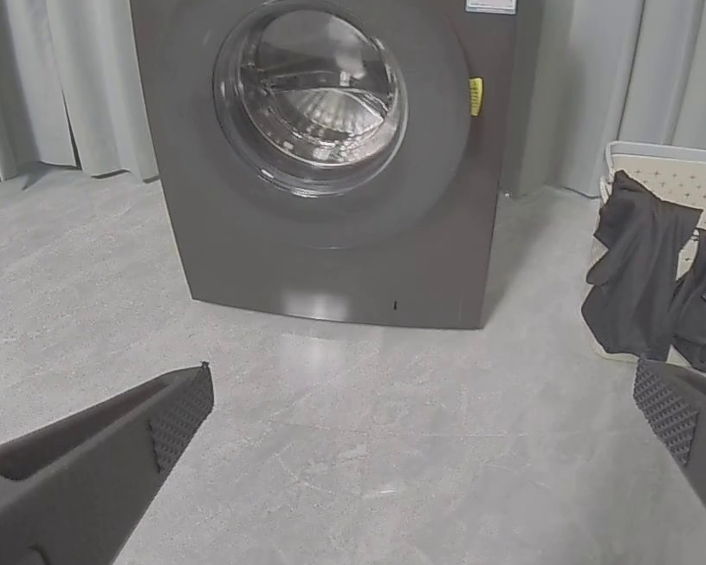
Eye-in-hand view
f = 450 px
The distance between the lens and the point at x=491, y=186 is 65.7 centimetres.
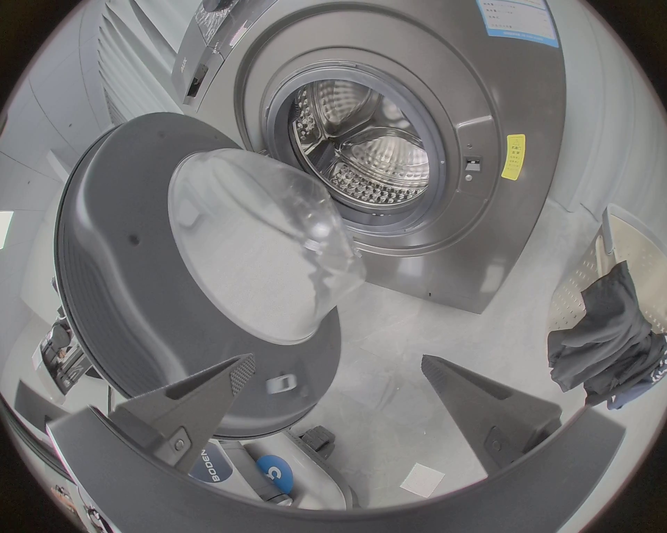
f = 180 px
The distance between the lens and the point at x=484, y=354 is 37.6 centimetres.
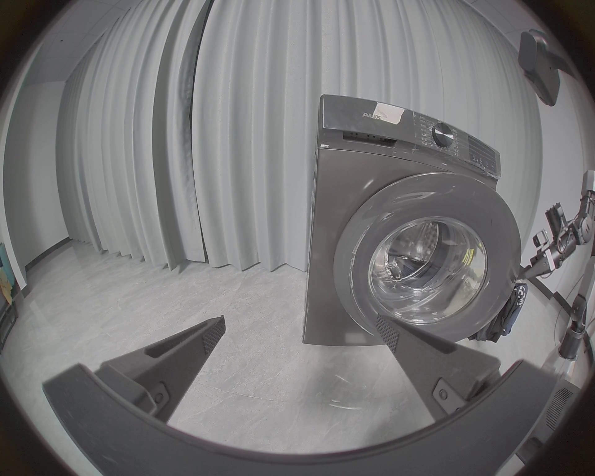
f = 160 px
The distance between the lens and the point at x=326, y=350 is 58.4 centimetres.
